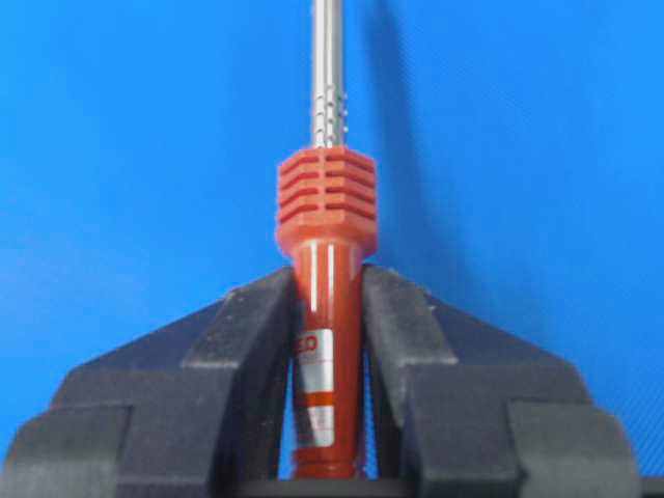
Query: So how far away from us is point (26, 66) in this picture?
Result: About 0.240 m.
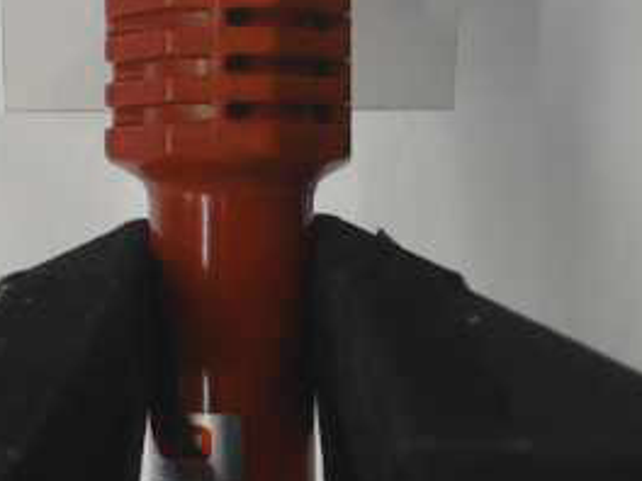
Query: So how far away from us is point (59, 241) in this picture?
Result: About 0.210 m.
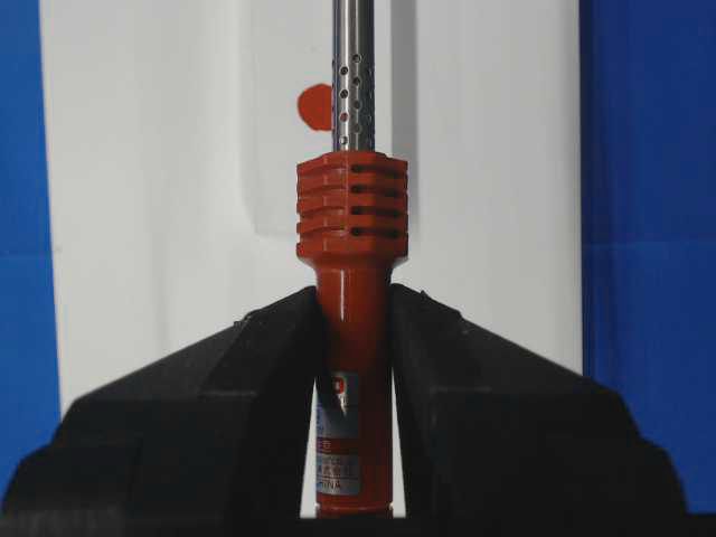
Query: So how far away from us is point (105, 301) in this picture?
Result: About 0.301 m.
